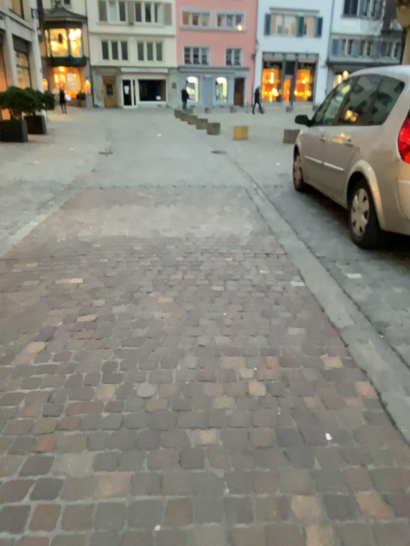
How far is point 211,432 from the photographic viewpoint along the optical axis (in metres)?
1.85

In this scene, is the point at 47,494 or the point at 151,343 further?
the point at 151,343

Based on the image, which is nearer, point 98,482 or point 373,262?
point 98,482

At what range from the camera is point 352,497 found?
1565mm

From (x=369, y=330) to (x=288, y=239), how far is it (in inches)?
70.3

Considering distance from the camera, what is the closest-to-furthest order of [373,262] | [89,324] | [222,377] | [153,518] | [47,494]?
1. [153,518]
2. [47,494]
3. [222,377]
4. [89,324]
5. [373,262]

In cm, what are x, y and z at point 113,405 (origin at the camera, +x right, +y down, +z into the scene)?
(-41, 62, 201)

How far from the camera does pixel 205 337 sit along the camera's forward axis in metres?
2.60

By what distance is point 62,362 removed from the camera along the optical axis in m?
2.35

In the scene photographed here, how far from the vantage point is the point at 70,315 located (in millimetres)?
2869

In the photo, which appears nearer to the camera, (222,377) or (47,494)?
(47,494)

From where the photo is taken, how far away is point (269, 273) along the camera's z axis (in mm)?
3541

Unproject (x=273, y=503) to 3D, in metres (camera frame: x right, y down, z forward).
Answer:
(0.24, 0.81, 1.53)

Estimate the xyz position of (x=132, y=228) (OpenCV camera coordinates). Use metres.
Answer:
(-0.75, -0.40, 4.67)

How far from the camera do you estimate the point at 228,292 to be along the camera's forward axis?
3.19 metres

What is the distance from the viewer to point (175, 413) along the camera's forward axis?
196cm

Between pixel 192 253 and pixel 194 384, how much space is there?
190cm

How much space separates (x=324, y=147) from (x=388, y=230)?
1.41m

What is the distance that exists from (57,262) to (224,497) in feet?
9.03

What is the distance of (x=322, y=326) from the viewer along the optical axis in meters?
2.77

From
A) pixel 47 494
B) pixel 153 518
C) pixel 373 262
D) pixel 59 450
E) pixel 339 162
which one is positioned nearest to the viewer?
pixel 153 518

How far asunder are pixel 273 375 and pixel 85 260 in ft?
7.10

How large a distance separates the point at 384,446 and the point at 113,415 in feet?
3.72
